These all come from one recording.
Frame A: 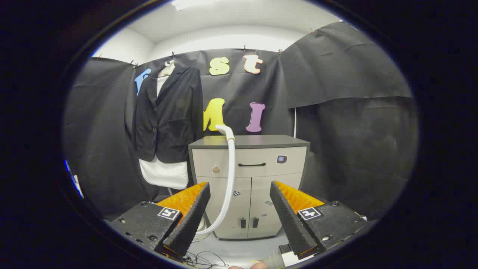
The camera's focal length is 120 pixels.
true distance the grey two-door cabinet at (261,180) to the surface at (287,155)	6.7 inches
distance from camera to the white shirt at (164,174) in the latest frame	20.8 inches
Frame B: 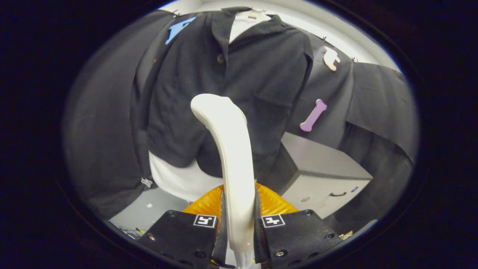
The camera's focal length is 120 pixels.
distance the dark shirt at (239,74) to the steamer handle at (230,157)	8.2 inches
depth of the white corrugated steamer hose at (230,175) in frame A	15.0 inches
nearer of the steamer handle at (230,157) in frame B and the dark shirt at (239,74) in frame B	The steamer handle
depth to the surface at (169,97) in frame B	9.2 inches
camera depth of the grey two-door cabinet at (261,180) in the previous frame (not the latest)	20.1 inches
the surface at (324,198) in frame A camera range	25.5 inches
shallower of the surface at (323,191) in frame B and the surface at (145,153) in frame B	The surface at (323,191) in frame B
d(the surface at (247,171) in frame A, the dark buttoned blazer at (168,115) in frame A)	18.9 inches
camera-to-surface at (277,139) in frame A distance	24.4 inches
